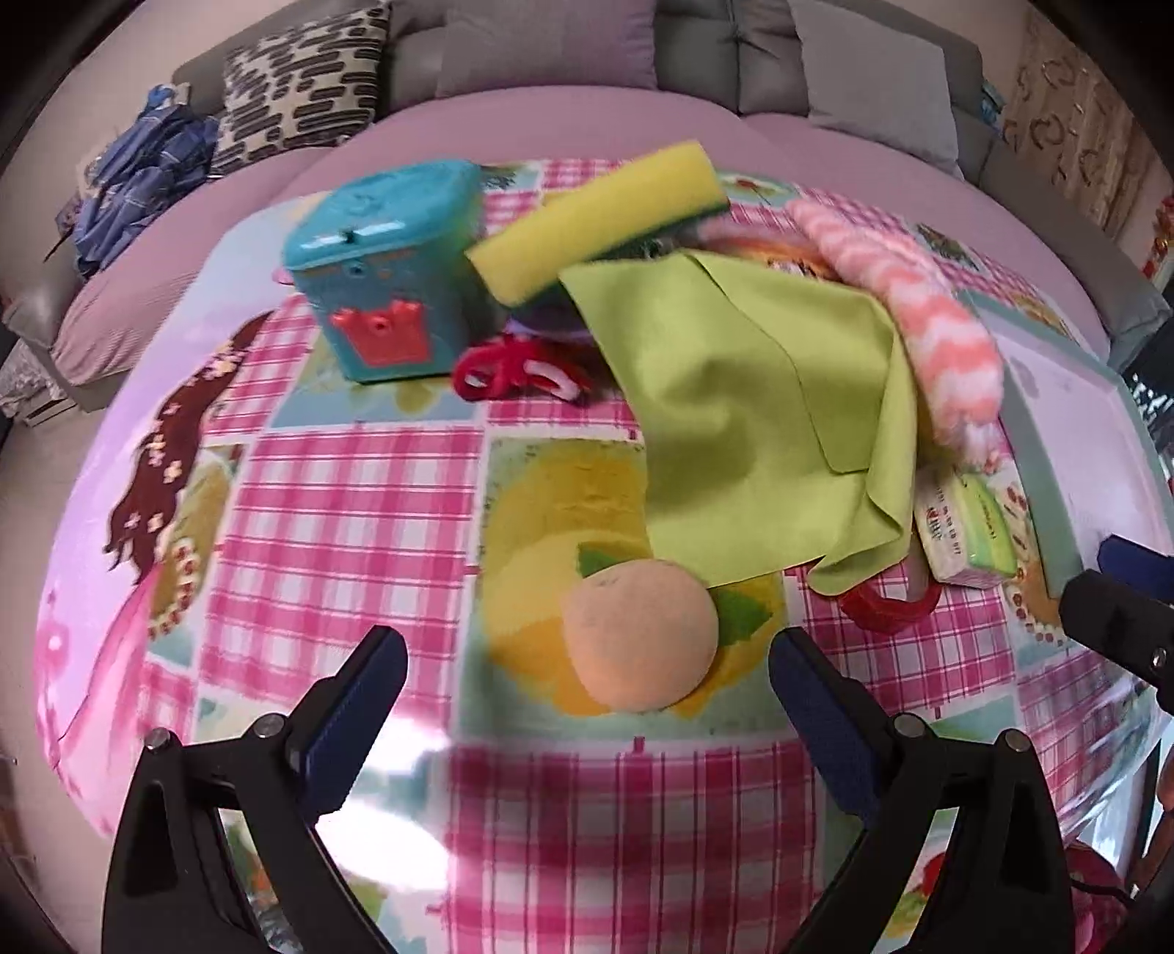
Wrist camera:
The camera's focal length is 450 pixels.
- Give the depth of the yellow sponge relative to the camera. (in inches)
- 4.7in
- How broad is the soft peach-coloured ball in inches?
- 1.9in
- The pink-and-white fluffy towel or the lime green cloth: which one is nearer the camera?
- the pink-and-white fluffy towel
- Please tell me the depth of the teal toy box as seen from the camera. (in inches)
- 5.2in
